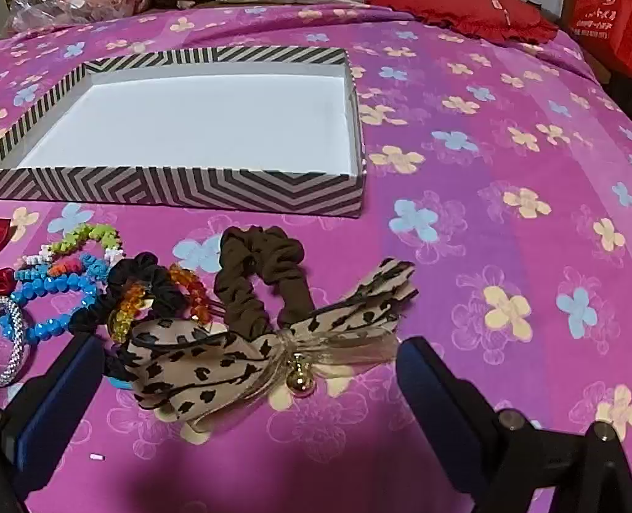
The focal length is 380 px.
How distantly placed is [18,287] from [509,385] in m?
0.31

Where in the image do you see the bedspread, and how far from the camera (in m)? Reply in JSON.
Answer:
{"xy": [510, 243], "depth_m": 0.239}

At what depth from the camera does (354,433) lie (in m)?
0.16

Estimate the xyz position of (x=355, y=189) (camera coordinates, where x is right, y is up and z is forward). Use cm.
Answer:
(2.4, 4.0, 22.6)

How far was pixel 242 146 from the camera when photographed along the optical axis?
0.960 feet

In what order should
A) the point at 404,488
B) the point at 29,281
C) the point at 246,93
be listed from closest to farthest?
1. the point at 404,488
2. the point at 29,281
3. the point at 246,93

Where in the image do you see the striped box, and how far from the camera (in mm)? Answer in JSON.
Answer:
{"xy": [171, 188], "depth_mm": 229}

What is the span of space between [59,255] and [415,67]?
1.434 ft

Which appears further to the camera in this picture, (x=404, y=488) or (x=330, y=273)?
(x=330, y=273)

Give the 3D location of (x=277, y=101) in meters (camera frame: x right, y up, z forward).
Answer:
(-0.034, 0.149, 0.341)

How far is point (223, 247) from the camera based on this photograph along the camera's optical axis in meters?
0.21

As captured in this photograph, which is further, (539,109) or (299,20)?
(299,20)

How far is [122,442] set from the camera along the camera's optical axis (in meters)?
0.15

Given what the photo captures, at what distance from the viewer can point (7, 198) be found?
9.57 inches

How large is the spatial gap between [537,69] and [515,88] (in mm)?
137

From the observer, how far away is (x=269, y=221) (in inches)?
9.53

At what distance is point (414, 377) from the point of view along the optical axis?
4.10 inches

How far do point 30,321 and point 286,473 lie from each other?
174 mm

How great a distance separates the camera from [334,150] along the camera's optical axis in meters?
0.29
